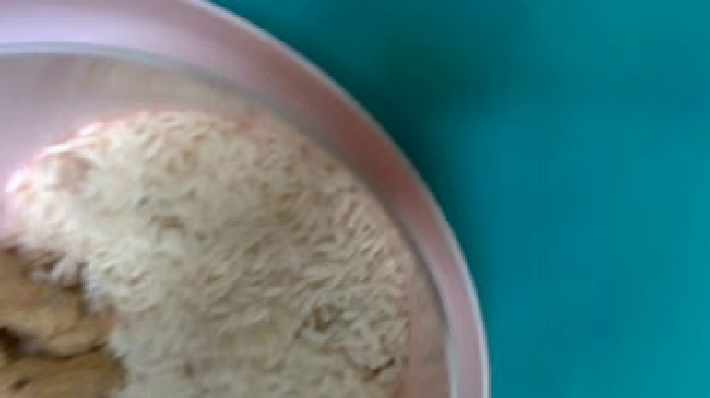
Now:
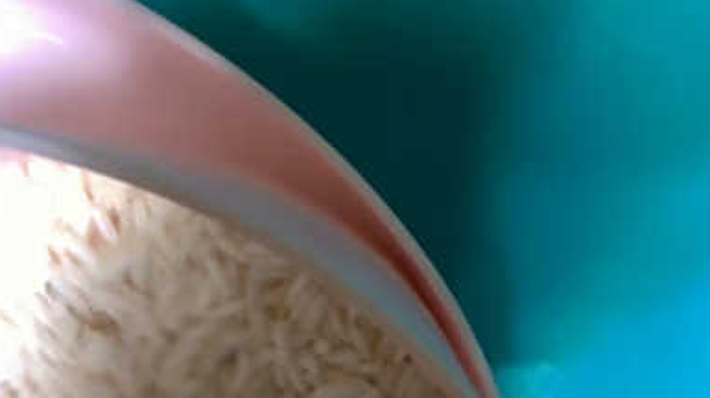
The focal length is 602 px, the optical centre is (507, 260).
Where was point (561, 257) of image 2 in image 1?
[537, 208]
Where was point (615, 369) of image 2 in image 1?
[576, 292]
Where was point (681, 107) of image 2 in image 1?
[614, 107]
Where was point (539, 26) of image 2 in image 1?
[521, 55]
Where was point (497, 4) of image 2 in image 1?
[494, 41]
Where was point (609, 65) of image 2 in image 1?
[566, 79]
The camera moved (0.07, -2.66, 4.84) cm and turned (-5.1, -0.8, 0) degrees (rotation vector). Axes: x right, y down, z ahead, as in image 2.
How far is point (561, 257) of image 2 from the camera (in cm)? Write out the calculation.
Same point in image 1: (537, 208)
Lens distortion: small
With the camera's turn undone = (537, 208) rotated by (5.1, 0.8, 0) degrees = (546, 153)
Shift in y = 153 - 257 = -104 px
Pixels from centre = 153 - 260 = -107 px
Depth = (focal length * move down - pixels from centre * move ahead) / shift = (602 * (-2.66) - (-107) * 4.84) / (-104) = (-1601.32 - (-517.88)) / (-104) = -1083.44 / (-104) = 10.4 cm
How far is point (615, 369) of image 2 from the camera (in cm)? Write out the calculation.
Same point in image 1: (576, 292)
Lens distortion: small
With the camera's turn undone = (576, 292) rotated by (5.1, 0.8, 0) degrees = (584, 238)
Shift in y = 238 - 369 = -131 px
Pixels from centre = 238 - 260 = -22 px
Depth = (focal length * move down - pixels from centre * move ahead) / shift = (602 * (-2.66) - (-22) * 4.84) / (-131) = (-1601.32 - (-106.48)) / (-131) = -1494.84 / (-131) = 11.4 cm
